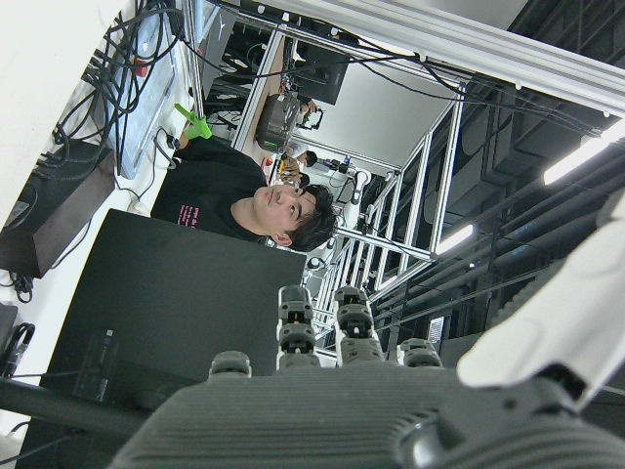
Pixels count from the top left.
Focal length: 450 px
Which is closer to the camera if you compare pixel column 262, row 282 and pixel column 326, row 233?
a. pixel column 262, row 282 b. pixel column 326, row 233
a
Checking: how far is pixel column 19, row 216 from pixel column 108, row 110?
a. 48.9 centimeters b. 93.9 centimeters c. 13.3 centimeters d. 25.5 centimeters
d
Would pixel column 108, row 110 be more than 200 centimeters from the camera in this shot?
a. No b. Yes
a
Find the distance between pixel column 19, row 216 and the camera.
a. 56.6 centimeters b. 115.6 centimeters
a
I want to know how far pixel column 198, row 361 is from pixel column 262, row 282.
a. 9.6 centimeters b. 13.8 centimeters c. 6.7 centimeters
b
